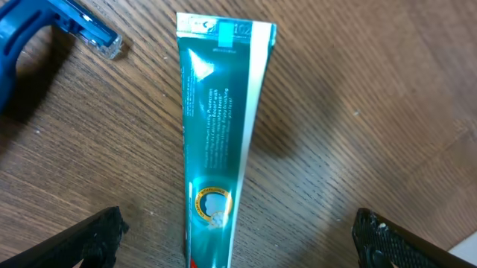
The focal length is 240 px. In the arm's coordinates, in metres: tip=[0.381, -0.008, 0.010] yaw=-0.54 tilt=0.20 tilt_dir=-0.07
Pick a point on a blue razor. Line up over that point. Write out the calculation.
Blue razor: pixel (27, 15)
Where the gripper would land: (234, 213)
Error right in the image ≈ -0.059 m
Error up in the image ≈ 0.072 m
Image right, in the arm's axes = (cos(yaw), sin(yaw)) = (cos(-0.54), sin(-0.54)) = (0.858, -0.514)
Image up, in the arm's axes = (-sin(yaw), cos(yaw)) = (0.514, 0.858)
Move = error right × image right + error up × image up = -0.059 × (0.858, -0.514) + 0.072 × (0.514, 0.858) = (-0.014, 0.092) m
Target = tip + move = (0.381, -0.008) + (-0.014, 0.092) = (0.367, 0.084) m
Length of the move = √((-0.014)² + 0.092²) = 0.093 m
Lined up before the move (within 0.02 m)? 0.093 ≥ 0.02, so no
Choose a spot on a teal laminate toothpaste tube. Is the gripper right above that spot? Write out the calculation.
Teal laminate toothpaste tube: pixel (226, 45)
Where the gripper would land: (234, 213)
Error right in the image ≈ -0.002 m
Error up in the image ≈ 0.064 m
Image right, in the arm's axes = (cos(yaw), sin(yaw)) = (cos(-0.54), sin(-0.54)) = (0.858, -0.514)
Image up, in the arm's axes = (-sin(yaw), cos(yaw)) = (0.514, 0.858)
Move = error right × image right + error up × image up = -0.002 × (0.858, -0.514) + 0.064 × (0.514, 0.858) = (0.031, 0.056) m
Target = tip + move = (0.381, -0.008) + (0.031, 0.056) = (0.412, 0.048) m
Length of the move = √(0.031² + 0.056²) = 0.064 m
Lined up (within 0.02 m)? 0.064 ≥ 0.02, so no
